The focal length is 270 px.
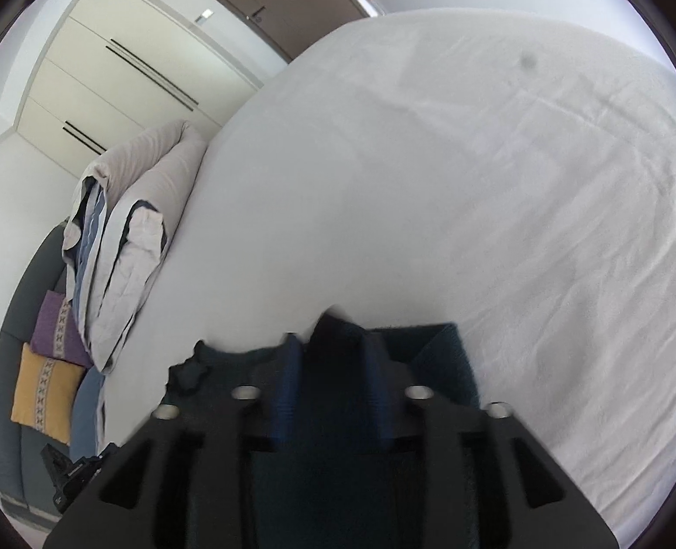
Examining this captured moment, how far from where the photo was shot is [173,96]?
4.244ft

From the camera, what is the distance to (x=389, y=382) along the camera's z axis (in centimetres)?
8.5

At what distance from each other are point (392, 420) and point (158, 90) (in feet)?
6.987

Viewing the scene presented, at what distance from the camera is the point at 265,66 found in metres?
1.646

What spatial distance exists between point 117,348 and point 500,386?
662 mm

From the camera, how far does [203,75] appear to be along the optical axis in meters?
1.272

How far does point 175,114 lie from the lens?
1402 millimetres

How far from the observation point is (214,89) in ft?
4.562

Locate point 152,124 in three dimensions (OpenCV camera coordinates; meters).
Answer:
(-1.338, -1.088, 1.364)

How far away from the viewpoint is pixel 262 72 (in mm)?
1646

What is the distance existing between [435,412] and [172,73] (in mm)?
2102

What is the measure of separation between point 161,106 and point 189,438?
83.52 inches

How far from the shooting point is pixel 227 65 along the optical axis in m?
1.275

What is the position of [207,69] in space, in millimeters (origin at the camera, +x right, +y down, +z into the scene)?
(-877, -1384, 1246)

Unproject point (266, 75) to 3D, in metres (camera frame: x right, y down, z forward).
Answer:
(-0.582, -1.639, 1.695)

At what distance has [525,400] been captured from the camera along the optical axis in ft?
0.352

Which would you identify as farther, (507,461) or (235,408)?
(235,408)

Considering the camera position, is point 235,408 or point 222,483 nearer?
point 222,483

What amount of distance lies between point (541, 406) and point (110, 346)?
68.9cm

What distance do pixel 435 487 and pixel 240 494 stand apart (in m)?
0.043
